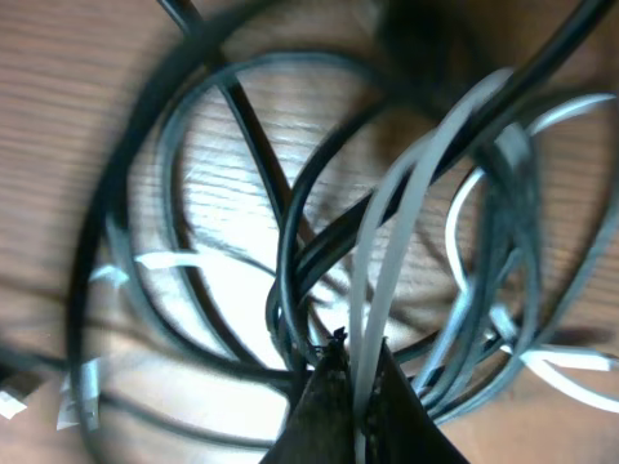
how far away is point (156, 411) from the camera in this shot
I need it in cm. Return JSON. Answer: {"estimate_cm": 18}
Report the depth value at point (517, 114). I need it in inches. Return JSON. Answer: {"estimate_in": 5}
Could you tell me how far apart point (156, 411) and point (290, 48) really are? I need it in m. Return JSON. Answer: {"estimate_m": 0.16}
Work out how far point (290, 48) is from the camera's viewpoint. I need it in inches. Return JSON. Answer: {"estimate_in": 5}
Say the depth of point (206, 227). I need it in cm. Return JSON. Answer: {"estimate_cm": 15}
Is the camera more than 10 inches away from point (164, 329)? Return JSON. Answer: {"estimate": false}
